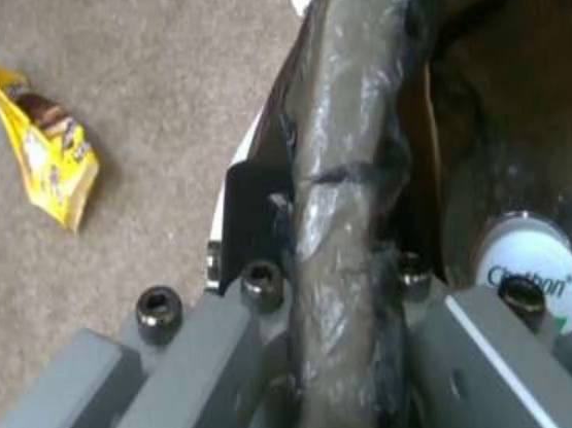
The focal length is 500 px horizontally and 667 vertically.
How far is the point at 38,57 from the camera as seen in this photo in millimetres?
553

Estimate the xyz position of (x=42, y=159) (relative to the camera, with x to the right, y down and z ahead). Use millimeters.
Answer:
(-233, -38, 470)

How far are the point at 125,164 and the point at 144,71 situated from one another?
8.4 cm

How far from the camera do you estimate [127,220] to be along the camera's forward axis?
0.46 metres

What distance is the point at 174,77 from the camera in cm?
51.0

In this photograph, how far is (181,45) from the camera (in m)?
0.52

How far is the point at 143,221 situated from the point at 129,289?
4.9cm

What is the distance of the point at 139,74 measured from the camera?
51.9 cm

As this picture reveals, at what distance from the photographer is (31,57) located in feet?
1.82

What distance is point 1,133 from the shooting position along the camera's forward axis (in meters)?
0.52

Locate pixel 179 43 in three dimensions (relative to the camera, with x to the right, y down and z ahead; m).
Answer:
(-0.112, -0.134, 0.525)

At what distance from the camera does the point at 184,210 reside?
455mm

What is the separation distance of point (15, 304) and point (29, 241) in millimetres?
47

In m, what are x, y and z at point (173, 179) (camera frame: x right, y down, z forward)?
(-0.104, -0.023, 0.468)

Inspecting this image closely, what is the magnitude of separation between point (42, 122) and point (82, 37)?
108 millimetres

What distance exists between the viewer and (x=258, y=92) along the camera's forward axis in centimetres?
48.7

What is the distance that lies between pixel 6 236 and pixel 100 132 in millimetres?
117

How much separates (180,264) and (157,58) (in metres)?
0.18
